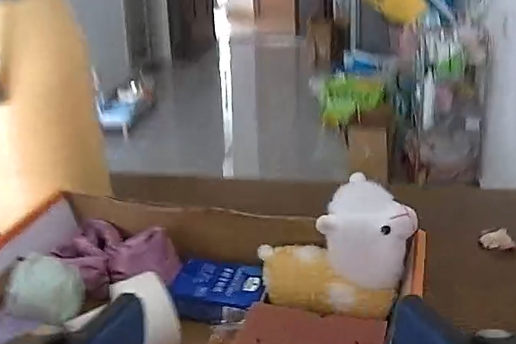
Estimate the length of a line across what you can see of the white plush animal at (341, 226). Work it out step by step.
True size ≈ 10.6 cm
Edges: (314, 311), (359, 173)
Apparent size = √((359 − 314)² + (311 − 173)²) = 145 px
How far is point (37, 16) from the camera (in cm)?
49.3
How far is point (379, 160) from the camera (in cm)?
219.5
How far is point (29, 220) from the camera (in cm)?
46.3
